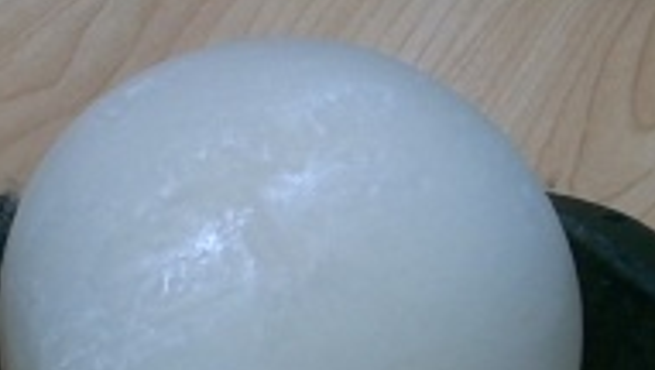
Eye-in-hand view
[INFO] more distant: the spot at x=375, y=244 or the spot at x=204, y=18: The spot at x=204, y=18
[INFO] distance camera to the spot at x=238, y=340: 66 millimeters
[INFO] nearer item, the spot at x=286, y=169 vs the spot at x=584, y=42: The spot at x=286, y=169
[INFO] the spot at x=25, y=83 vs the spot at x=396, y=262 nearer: The spot at x=396, y=262
